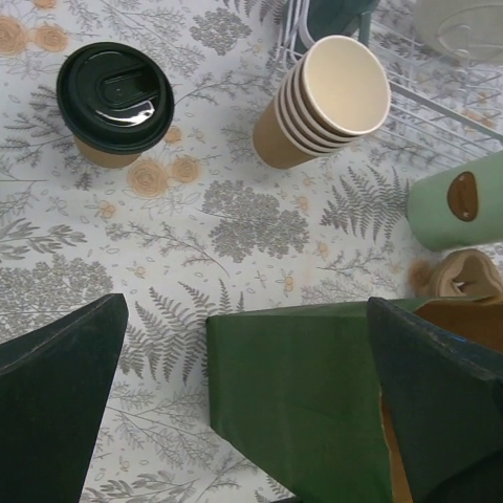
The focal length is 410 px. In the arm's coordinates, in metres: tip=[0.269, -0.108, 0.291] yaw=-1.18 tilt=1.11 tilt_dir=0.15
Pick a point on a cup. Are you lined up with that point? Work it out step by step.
Cup: at (113, 91)
Going straight down, the gripper lands at: (124, 319)
Offset right in the image ≈ -0.035 m
Offset up in the image ≈ 0.167 m
Image right, in the arm's axes = (cos(yaw), sin(yaw)) = (cos(-1.18), sin(-1.18)) = (0.381, -0.925)
Image up, in the arm's axes = (-sin(yaw), cos(yaw)) = (0.925, 0.381)
Move = offset right × image right + offset up × image up = -0.035 × (0.381, -0.925) + 0.167 × (0.925, 0.381) = (0.141, 0.096) m
New position = tip + move = (0.269, -0.108) + (0.141, 0.096) = (0.410, -0.012) m
Distance to move = √(0.141² + 0.096²) = 0.171 m
Lined up (within 0.02 m)? 0.171 ≥ 0.02, so no
